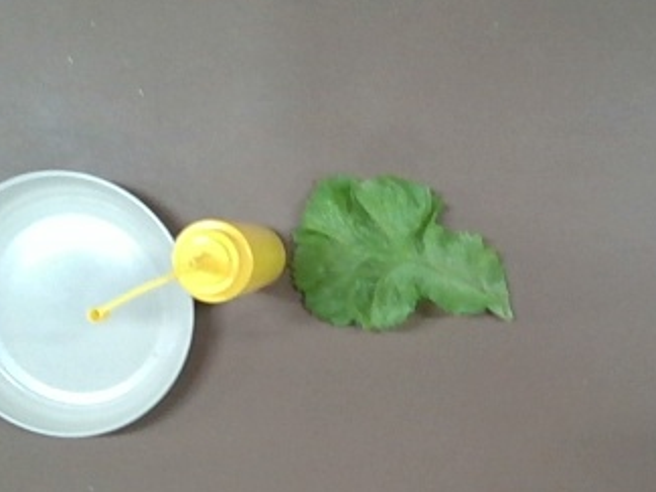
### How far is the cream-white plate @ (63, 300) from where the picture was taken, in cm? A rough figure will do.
~61 centimetres

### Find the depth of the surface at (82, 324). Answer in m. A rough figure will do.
~0.61 metres

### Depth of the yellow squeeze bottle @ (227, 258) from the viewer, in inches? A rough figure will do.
~18 inches

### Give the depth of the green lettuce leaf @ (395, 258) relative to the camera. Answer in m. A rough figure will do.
~0.58 metres

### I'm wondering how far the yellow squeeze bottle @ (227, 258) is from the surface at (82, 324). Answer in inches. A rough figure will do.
~8 inches

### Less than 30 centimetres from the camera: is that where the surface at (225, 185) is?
no

